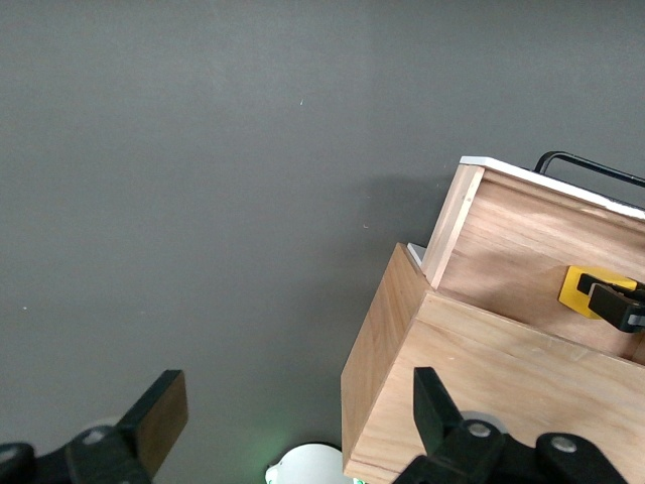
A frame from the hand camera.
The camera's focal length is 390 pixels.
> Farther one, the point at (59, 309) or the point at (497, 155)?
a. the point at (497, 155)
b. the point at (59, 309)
b. the point at (59, 309)
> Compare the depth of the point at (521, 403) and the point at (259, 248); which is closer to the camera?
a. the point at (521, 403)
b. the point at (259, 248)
a. the point at (521, 403)
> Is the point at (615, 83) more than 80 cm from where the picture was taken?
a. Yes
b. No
b. No
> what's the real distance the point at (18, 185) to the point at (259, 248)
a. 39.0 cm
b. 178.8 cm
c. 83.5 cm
a. 39.0 cm
